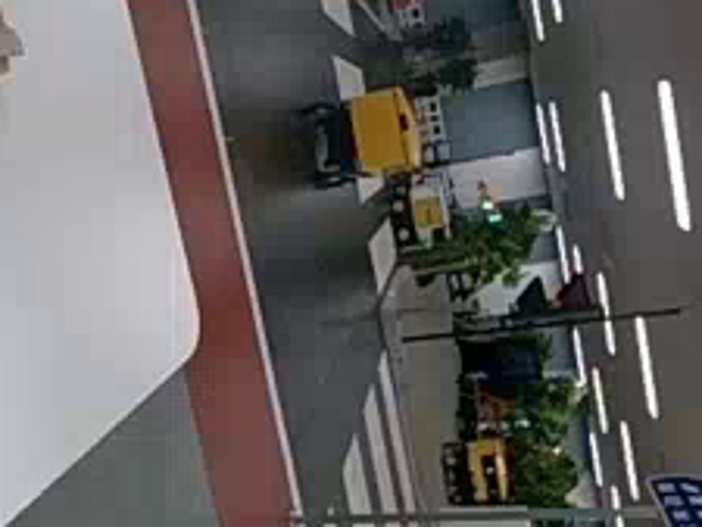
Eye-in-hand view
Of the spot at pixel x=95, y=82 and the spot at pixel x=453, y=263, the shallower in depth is the spot at pixel x=95, y=82.
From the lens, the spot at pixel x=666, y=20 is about 18.9 ft away.
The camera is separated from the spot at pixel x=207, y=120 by 9.9 ft.
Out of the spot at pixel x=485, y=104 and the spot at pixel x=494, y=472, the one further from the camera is the spot at pixel x=485, y=104.
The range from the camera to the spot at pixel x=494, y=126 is 47.3 ft.
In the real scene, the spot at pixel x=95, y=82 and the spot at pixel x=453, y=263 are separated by 28.4 ft, point to point.
